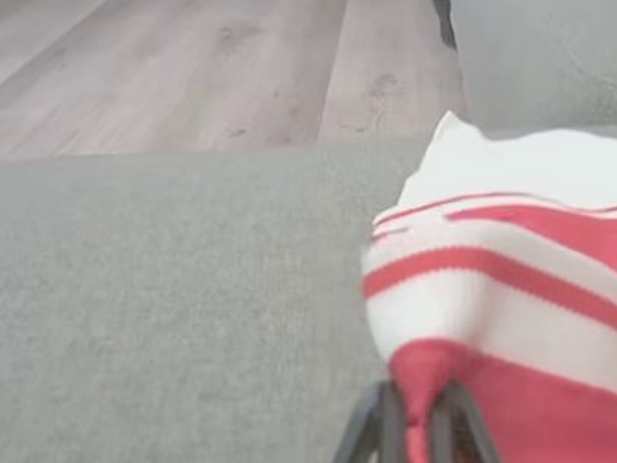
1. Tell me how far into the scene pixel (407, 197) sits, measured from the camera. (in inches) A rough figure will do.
11 inches
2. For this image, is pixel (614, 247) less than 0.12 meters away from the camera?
No
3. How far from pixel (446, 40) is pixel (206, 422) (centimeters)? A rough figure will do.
170 centimeters
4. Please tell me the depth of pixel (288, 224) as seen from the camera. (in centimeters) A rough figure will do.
30 centimeters
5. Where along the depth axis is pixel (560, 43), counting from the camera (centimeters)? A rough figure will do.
64 centimeters
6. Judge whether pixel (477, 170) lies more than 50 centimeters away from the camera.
No
